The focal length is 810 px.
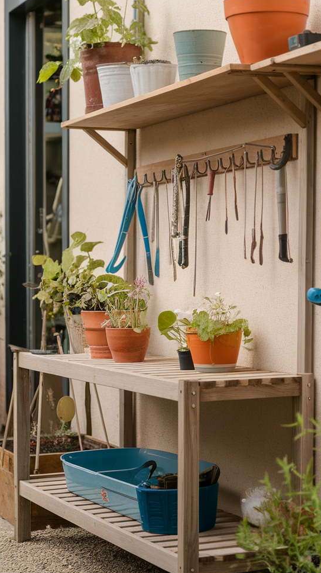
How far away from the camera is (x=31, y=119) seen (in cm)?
520

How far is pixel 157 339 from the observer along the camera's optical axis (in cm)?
330

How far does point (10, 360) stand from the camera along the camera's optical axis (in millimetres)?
5109

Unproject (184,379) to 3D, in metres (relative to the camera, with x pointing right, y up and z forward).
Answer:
(0.06, -0.25, 2.19)

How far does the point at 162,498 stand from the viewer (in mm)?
2387

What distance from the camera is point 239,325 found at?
8.18 feet

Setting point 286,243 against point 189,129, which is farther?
point 189,129

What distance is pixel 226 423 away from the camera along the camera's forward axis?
2816 millimetres

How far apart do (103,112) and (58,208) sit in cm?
225

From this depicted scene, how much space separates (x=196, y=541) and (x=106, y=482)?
0.68 meters

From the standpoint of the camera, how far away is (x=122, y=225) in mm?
3341

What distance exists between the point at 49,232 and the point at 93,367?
2705mm

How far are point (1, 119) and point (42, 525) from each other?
2.99 m

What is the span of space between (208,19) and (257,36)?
68 cm

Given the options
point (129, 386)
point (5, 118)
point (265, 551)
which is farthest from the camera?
point (5, 118)

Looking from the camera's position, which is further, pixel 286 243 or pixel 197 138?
pixel 197 138

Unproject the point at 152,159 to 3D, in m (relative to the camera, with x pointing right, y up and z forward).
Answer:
(-0.03, 0.52, 3.36)

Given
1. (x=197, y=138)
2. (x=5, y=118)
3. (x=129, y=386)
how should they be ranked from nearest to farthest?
1. (x=129, y=386)
2. (x=197, y=138)
3. (x=5, y=118)

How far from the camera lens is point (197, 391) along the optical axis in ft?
7.07

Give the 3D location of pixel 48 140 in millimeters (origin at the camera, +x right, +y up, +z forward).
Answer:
(-719, 933, 5240)

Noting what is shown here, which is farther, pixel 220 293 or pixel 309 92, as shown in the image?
pixel 220 293

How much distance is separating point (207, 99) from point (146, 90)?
266 mm

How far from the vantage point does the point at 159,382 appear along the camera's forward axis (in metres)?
2.26
